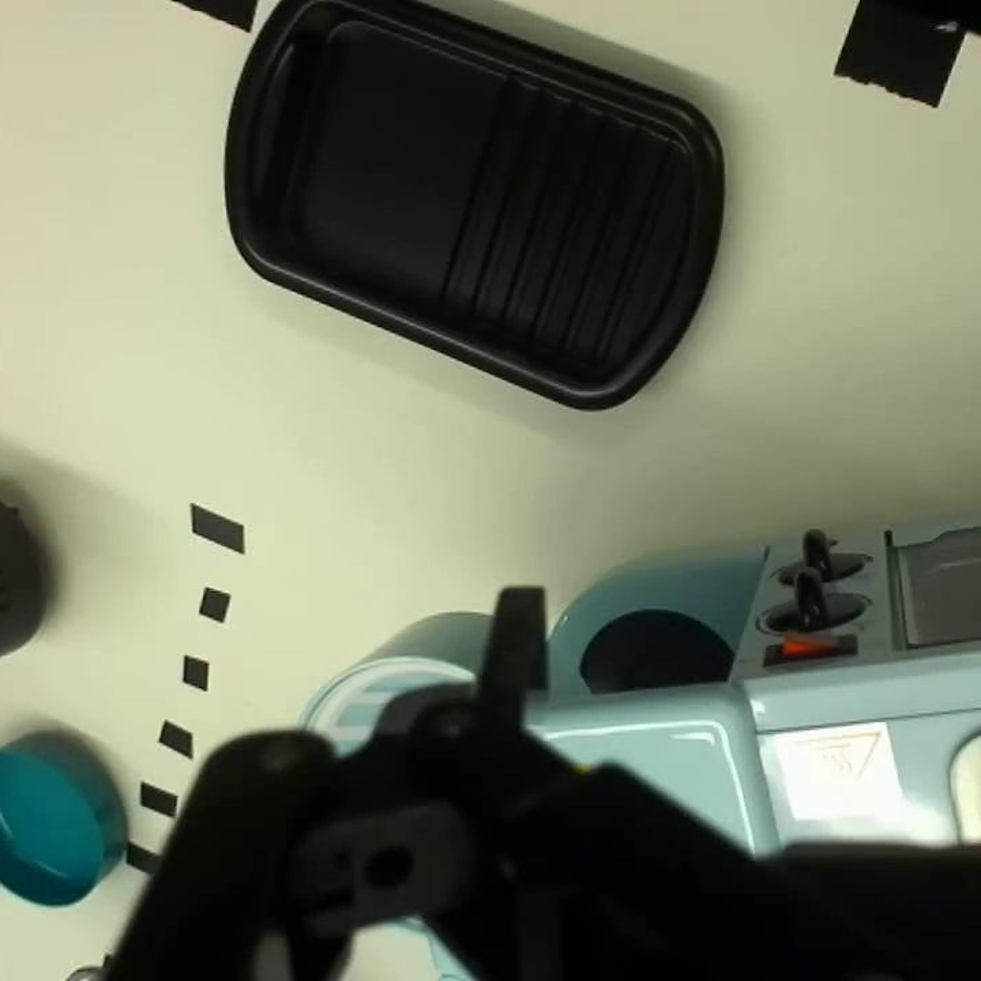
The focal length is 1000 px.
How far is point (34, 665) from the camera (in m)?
0.653
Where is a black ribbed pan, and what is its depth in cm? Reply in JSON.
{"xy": [477, 190], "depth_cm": 51.2}
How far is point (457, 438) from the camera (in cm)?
54.7
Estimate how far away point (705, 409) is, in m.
0.510
